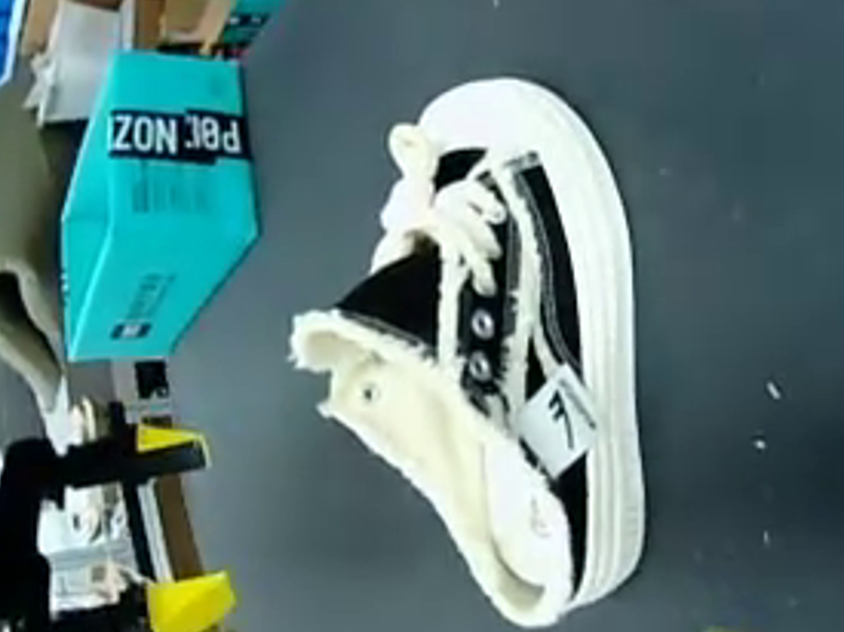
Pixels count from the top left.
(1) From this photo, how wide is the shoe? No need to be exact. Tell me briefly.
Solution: Edge to edge, the shoe spans 14 centimetres.
